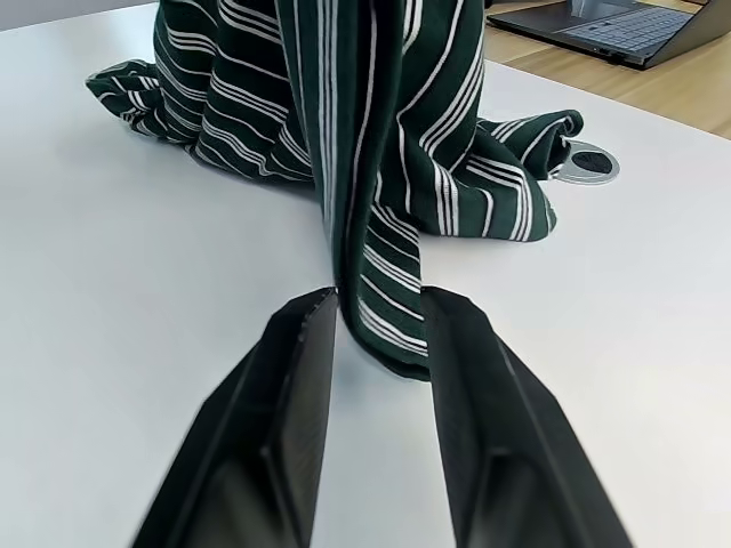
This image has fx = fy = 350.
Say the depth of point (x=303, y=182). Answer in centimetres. 24.0 centimetres.
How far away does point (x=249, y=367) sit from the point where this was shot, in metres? 0.065 metres.
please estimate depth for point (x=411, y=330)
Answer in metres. 0.156 metres.
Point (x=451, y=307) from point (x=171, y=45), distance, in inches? 9.2 inches.
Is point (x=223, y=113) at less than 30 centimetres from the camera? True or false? True.
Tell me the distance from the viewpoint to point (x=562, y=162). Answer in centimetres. 24.9 centimetres.
